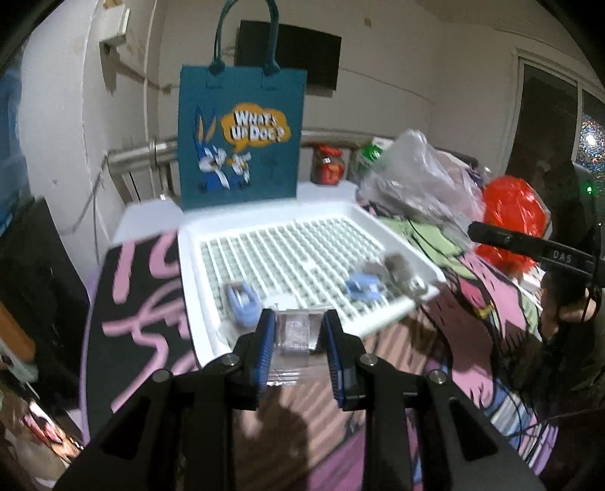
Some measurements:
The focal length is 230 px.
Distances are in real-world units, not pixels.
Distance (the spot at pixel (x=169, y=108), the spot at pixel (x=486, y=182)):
66 inches
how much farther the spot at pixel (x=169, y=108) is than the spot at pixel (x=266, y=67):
29 inches
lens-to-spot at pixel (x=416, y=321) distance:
10 inches
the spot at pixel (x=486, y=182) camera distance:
22 inches
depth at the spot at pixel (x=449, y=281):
13 inches
